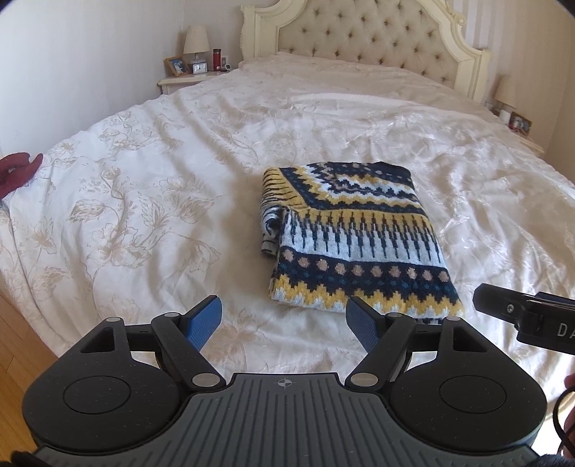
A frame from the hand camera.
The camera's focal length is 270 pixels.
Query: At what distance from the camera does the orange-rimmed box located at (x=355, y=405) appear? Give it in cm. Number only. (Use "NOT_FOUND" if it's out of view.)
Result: NOT_FOUND
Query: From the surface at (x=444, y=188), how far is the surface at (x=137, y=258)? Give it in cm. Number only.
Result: 52.1
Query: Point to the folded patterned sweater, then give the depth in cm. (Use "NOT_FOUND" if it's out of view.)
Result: (x=350, y=236), 27.0 centimeters
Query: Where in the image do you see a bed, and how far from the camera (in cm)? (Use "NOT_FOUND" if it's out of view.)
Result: (x=161, y=179), 40.7 centimeters
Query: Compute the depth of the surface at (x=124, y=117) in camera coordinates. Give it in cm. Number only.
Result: 55.1
